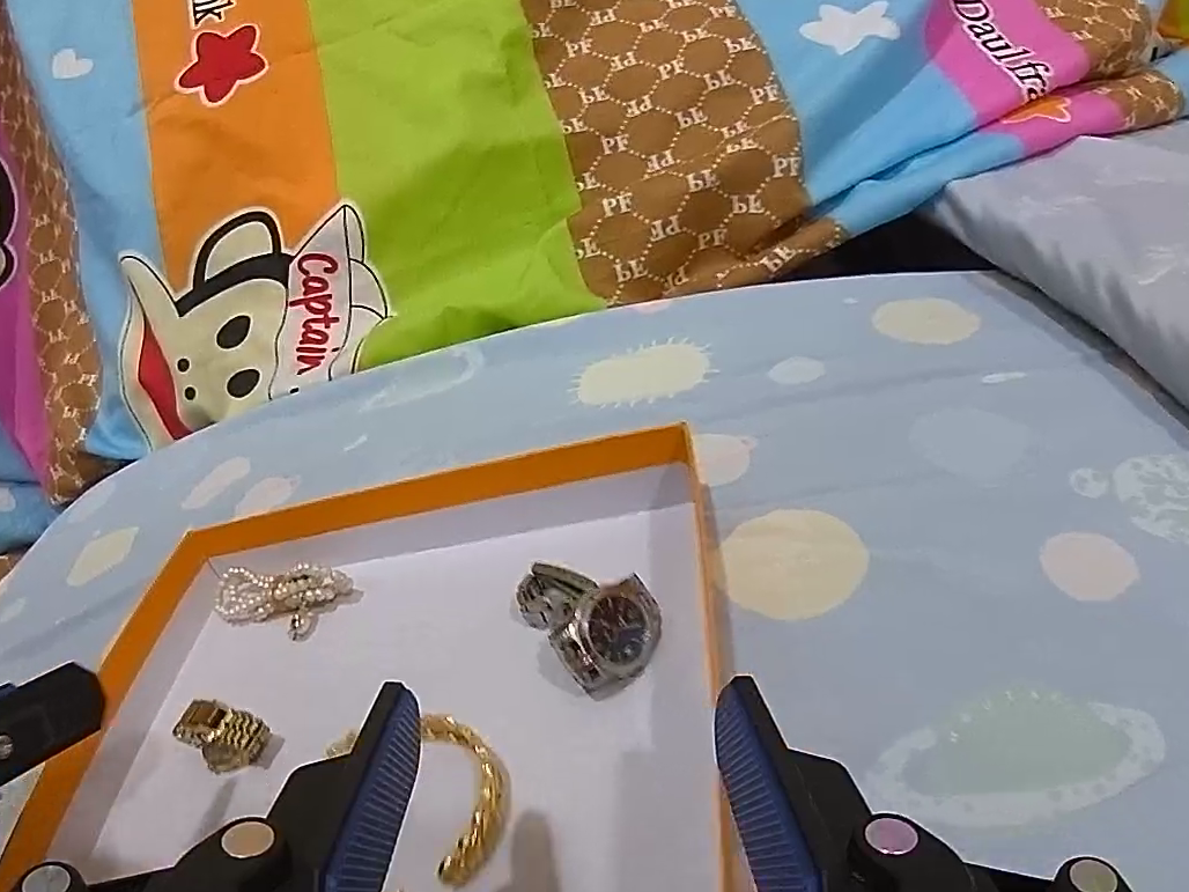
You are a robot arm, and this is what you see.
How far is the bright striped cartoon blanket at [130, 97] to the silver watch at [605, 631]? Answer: 0.511 m.
